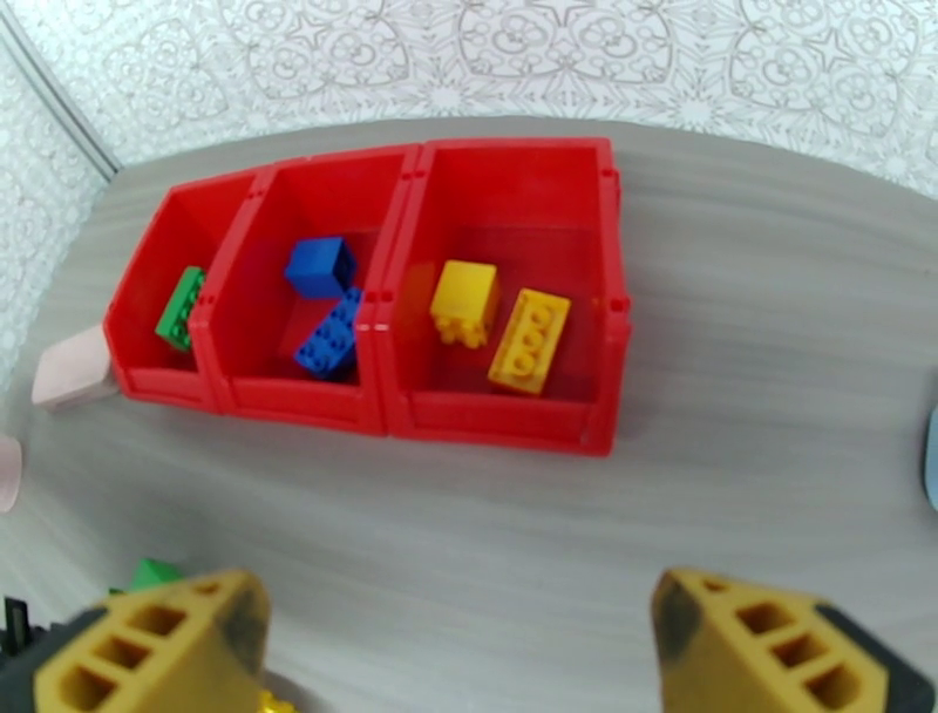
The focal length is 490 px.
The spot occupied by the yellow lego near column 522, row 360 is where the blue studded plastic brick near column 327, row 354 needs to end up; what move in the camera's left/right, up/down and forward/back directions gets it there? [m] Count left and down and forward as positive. [-0.120, +0.004, -0.020]
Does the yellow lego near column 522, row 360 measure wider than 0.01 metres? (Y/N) Y
